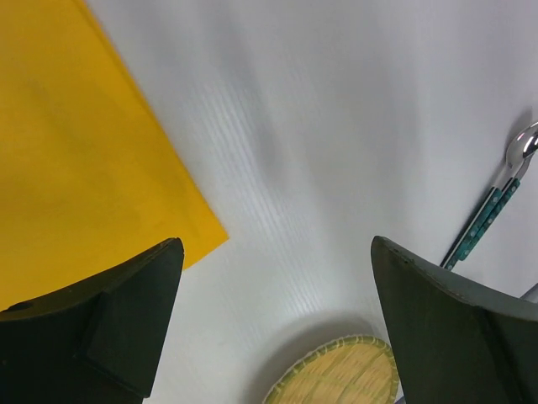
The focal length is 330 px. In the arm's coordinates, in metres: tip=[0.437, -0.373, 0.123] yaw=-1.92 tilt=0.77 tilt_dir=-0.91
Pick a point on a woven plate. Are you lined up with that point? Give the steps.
Woven plate: pixel (351, 369)
Where the gripper would land if it went straight down: (217, 202)
Gap right in the picture: about 0.132 m
Gap up in the picture: about -0.193 m
Picture right, in the arm's axes = (cos(yaw), sin(yaw)) = (cos(-1.92), sin(-1.92)) = (-0.342, -0.940)
Picture up, in the arm's axes = (-sin(yaw), cos(yaw)) = (0.940, -0.342)
Move = gap right * picture right + gap up * picture up = 0.132 * (-0.342, -0.940) + (-0.193) * (0.940, -0.342) = (-0.227, -0.058) m
Target = tip + move = (0.437, -0.373) + (-0.227, -0.058) = (0.210, -0.431) m
Distance to move = sqrt((-0.227)^2 + (-0.058)^2) = 0.234 m
Lined up (within 0.02 m)? 0.234 >= 0.02, so no
